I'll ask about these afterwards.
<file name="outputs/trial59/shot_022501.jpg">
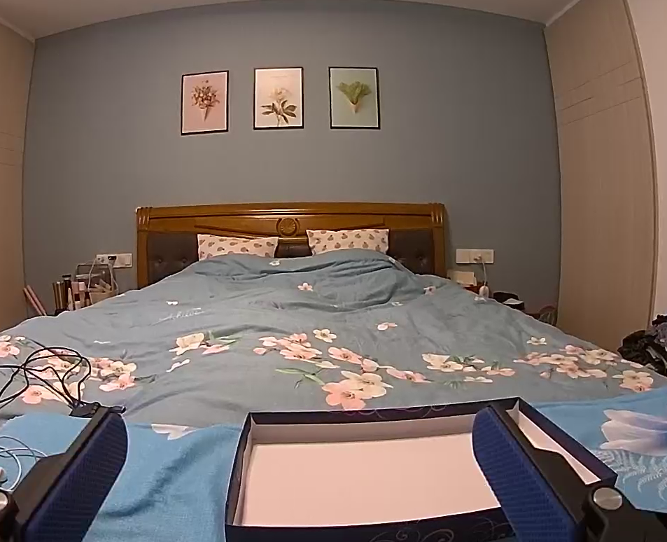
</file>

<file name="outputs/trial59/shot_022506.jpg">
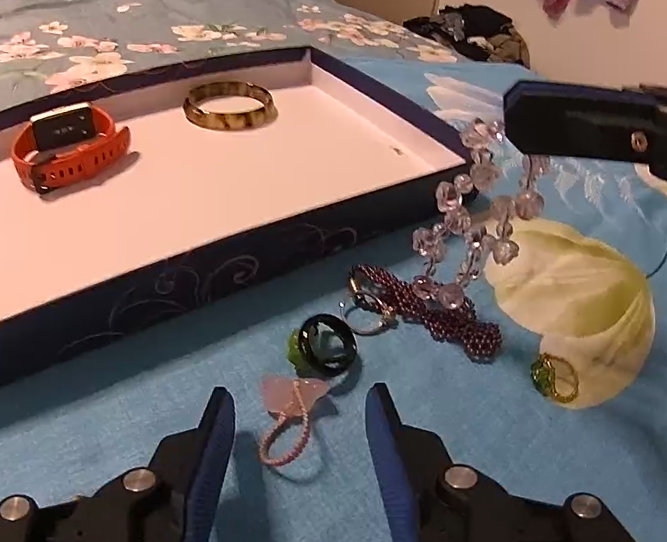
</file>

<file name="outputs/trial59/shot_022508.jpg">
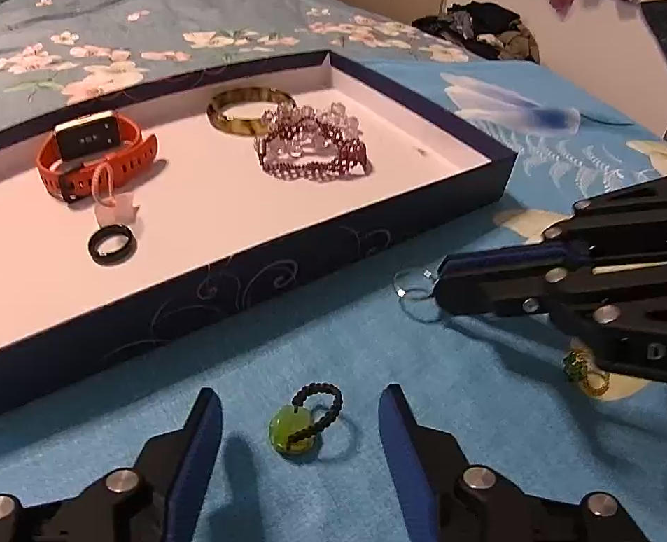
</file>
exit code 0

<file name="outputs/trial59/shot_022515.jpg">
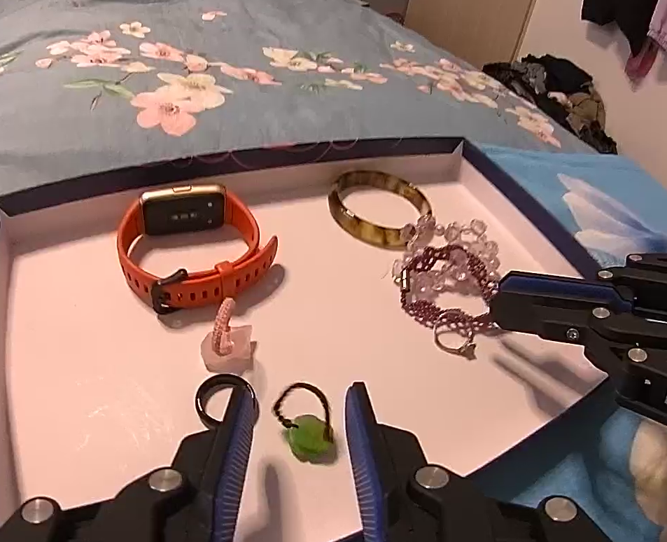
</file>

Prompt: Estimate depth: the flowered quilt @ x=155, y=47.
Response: 60 cm

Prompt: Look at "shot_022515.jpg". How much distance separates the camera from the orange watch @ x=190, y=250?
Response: 20 cm

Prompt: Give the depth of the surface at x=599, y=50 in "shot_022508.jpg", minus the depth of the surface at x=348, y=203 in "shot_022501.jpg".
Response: -121 cm

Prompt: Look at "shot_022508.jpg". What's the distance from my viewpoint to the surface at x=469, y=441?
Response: 14 cm

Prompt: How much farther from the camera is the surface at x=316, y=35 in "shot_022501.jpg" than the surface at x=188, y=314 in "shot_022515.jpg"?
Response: 221 cm

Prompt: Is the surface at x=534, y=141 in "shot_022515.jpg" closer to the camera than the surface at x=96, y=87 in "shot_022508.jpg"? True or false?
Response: False

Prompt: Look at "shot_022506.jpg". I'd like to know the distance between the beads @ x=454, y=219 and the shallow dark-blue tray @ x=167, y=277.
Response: 10 cm

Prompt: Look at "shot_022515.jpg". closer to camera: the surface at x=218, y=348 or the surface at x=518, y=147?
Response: The surface at x=218, y=348

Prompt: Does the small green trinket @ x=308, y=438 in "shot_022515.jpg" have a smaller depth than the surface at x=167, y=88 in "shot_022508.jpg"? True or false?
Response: True

